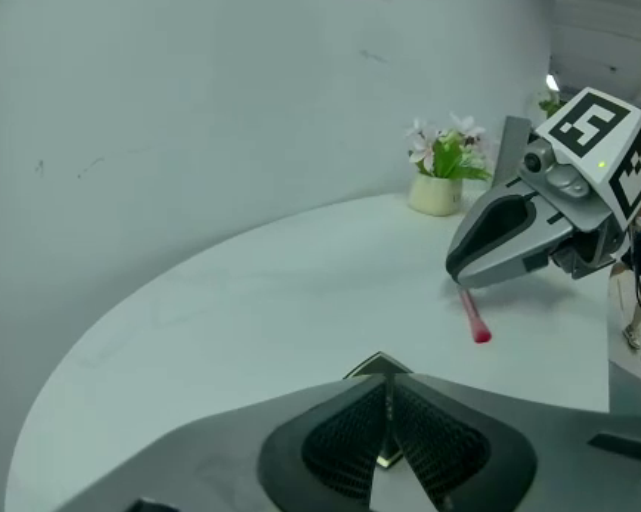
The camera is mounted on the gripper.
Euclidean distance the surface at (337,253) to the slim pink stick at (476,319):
0.205m
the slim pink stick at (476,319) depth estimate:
0.178m
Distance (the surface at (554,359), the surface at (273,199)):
0.472m
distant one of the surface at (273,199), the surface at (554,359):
the surface at (273,199)
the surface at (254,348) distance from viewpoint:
0.206m
